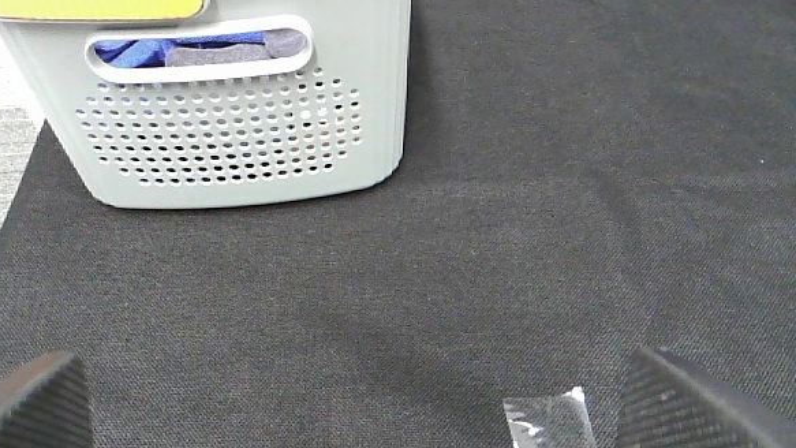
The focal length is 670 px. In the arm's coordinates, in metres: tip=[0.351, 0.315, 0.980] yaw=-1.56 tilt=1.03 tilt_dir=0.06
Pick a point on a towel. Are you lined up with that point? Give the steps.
Towel: pixel (230, 56)
Where the gripper would land, going straight down: below the image
Offset right in the image ≈ -0.076 m
Offset up in the image ≈ 0.251 m
Image right, in the arm's axes = (cos(yaw), sin(yaw)) = (cos(-1.56), sin(-1.56)) = (0.011, -1.000)
Image up, in the arm's axes = (-sin(yaw), cos(yaw)) = (1.000, 0.011)
Move = offset right × image right + offset up × image up = -0.076 × (0.011, -1.000) + 0.251 × (1.000, 0.011) = (0.250, 0.079) m
Goal = tip + move = (0.351, 0.315) + (0.250, 0.079) = (0.601, 0.394) m
Length of the move = √(0.250² + 0.079²) = 0.262 m
Lined up (within 0.02 m)? 0.262 ≥ 0.02, so no
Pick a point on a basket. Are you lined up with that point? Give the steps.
Basket: pixel (238, 129)
Where the gripper would land, going straight down: below the image
Offset right in the image ≈ -0.081 m
Offset up in the image ≈ 0.250 m
Image right, in the arm's axes = (cos(yaw), sin(yaw)) = (cos(-1.56), sin(-1.56)) = (0.011, -1.000)
Image up, in the arm's axes = (-sin(yaw), cos(yaw)) = (1.000, 0.011)
Move = offset right × image right + offset up × image up = -0.081 × (0.011, -1.000) + 0.250 × (1.000, 0.011) = (0.249, 0.084) m
Goal = tip + move = (0.351, 0.315) + (0.249, 0.084) = (0.600, 0.399) m
Length of the move = √(0.249² + 0.084²) = 0.263 m
Lined up (within 0.02 m)? 0.263 ≥ 0.02, so no
